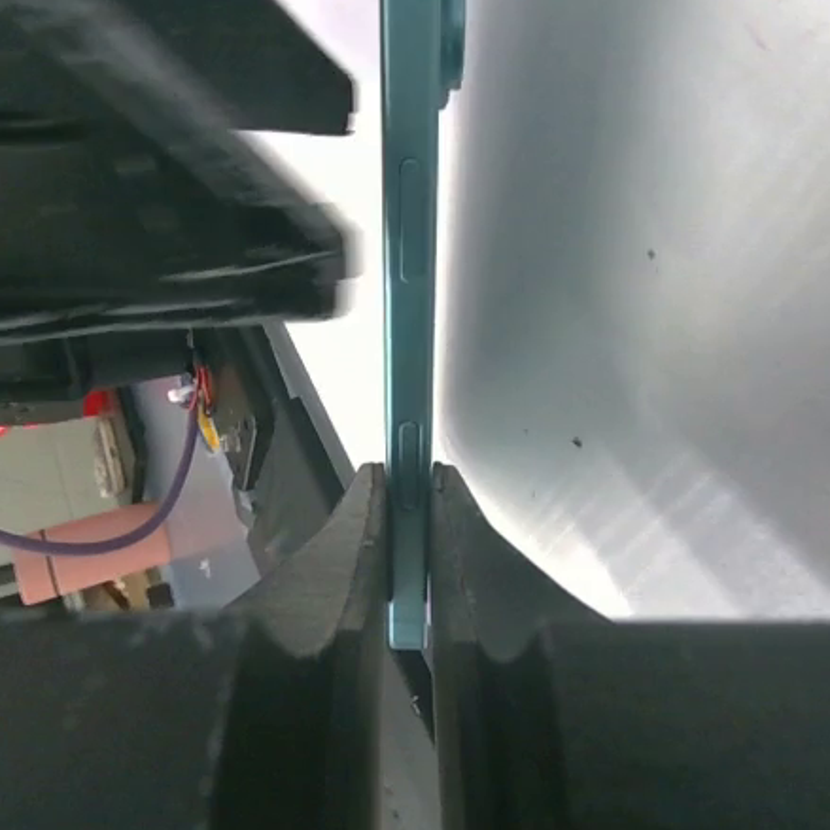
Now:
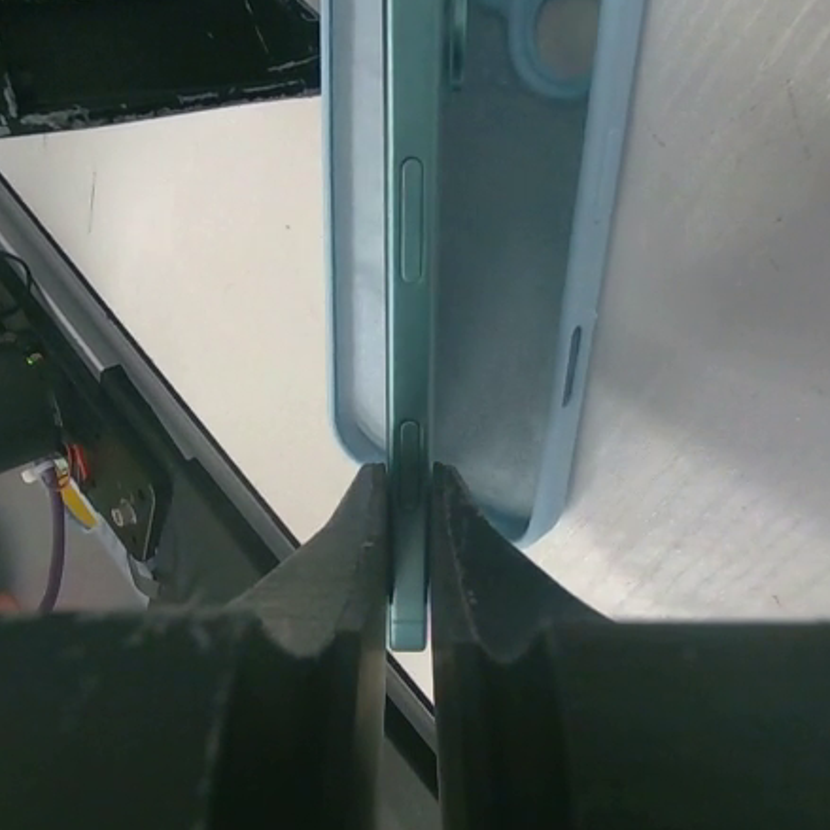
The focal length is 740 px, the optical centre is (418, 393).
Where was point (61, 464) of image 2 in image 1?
[194, 387]
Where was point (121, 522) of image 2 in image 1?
[227, 449]
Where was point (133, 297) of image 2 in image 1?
hidden
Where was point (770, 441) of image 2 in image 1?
out of view
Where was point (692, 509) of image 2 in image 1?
[745, 517]
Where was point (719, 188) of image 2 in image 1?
[822, 90]
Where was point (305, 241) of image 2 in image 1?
hidden
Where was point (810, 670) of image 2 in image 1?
on the gripper
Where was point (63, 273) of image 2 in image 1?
hidden
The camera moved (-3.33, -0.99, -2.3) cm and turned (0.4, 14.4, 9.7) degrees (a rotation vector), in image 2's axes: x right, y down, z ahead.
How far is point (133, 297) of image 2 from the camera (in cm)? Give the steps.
Same point in image 1: hidden, so can't triangulate
Depth: about 30.4 cm
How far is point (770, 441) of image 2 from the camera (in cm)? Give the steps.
Same point in image 1: out of view, so can't triangulate
Depth: about 14.2 cm
